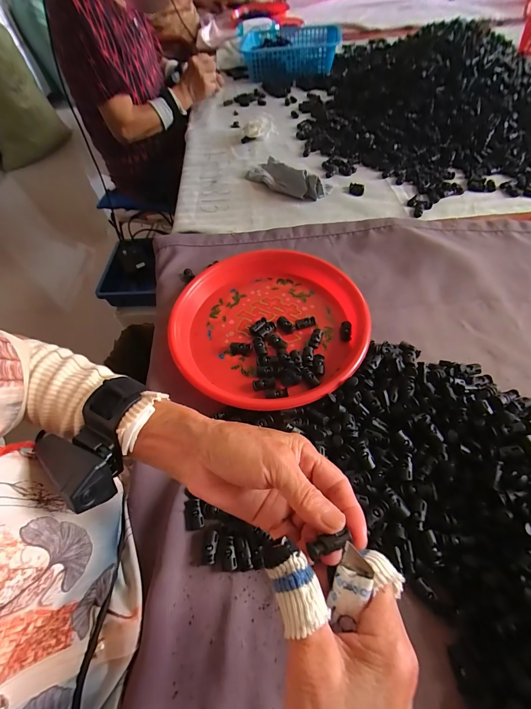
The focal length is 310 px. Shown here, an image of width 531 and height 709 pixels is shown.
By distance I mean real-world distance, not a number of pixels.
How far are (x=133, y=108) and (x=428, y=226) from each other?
80.5 centimetres

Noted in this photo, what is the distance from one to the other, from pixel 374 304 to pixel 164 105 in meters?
0.825

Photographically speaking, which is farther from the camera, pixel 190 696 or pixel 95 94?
pixel 95 94

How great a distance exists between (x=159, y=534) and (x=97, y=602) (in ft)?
0.207

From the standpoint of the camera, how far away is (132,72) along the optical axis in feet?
2.604

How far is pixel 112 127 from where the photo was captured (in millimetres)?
813

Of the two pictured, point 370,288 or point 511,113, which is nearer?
point 370,288

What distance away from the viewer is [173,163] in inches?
36.15

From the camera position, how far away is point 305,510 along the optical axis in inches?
7.40

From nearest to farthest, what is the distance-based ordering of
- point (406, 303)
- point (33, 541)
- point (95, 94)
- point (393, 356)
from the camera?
point (33, 541)
point (393, 356)
point (406, 303)
point (95, 94)

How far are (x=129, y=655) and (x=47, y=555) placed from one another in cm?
12.1

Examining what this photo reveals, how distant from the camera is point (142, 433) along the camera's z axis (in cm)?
23.1

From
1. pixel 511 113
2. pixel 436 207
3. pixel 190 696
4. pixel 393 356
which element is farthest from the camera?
pixel 511 113

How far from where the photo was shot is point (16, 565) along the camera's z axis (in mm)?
176

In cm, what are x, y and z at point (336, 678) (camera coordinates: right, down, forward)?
(3.3, 15.1, 14.3)

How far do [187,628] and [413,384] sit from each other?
1.019 feet

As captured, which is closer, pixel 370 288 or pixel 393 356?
pixel 393 356

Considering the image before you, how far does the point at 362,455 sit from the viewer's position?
30.1 centimetres

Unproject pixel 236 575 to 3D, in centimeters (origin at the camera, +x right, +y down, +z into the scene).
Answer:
(-2.6, 20.1, 27.8)

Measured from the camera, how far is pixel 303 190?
22.93 inches

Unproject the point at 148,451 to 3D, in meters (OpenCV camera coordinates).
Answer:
(-0.088, 0.073, 0.230)

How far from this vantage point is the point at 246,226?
21.81 inches

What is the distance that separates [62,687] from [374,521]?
260mm
